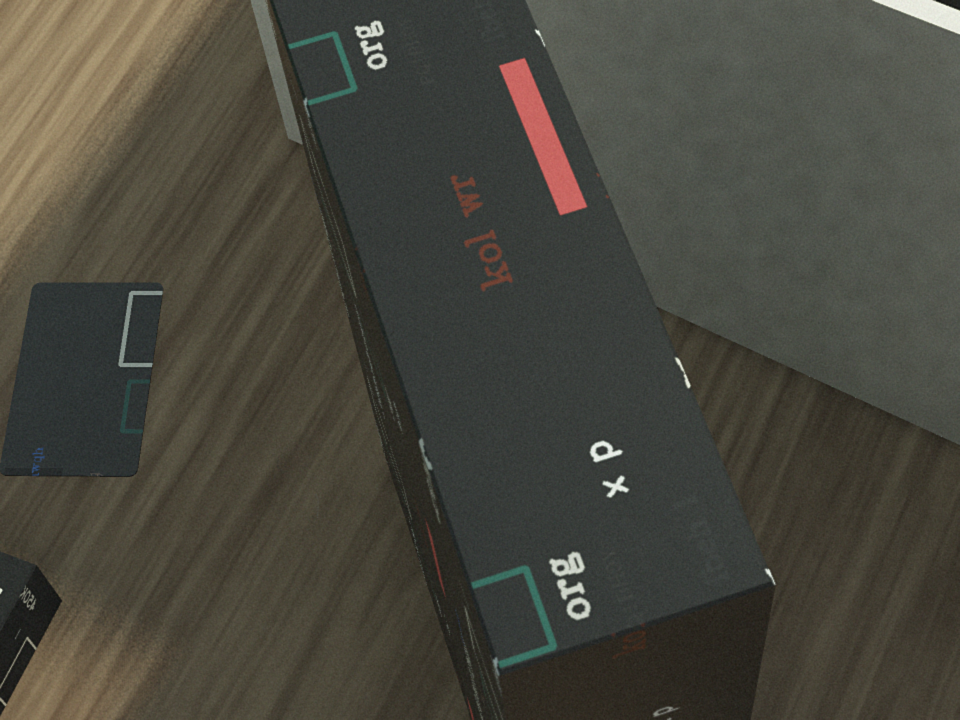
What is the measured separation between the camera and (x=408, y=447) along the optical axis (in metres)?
0.457

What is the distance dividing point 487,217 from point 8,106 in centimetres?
44.3

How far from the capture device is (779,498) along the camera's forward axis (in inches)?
27.16

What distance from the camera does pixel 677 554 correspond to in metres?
0.375

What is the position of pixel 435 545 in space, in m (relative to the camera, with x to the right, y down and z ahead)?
(-0.011, 0.048, 0.480)

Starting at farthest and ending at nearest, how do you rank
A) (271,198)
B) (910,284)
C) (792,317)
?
(271,198) > (792,317) > (910,284)

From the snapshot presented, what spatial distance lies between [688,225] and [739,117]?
0.252 feet

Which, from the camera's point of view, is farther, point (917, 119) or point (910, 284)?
point (910, 284)

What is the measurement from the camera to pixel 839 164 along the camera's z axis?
0.590 metres

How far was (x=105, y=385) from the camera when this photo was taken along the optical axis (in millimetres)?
732

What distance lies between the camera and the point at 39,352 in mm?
741

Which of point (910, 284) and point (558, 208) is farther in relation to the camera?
point (910, 284)

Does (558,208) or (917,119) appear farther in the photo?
(917,119)

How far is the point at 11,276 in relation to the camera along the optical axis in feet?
2.494

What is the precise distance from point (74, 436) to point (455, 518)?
1.222ft

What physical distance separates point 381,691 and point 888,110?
271mm

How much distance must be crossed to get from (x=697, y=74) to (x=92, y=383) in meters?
0.281

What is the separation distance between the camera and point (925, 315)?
2.080ft

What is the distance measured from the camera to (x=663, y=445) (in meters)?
0.386

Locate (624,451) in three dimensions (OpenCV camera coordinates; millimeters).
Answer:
(30, 19, 386)

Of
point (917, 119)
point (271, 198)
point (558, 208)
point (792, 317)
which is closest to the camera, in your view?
point (558, 208)

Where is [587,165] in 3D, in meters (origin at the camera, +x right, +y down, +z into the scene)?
(0.024, -0.044, 0.421)

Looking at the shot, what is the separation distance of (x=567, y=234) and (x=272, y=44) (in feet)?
1.110
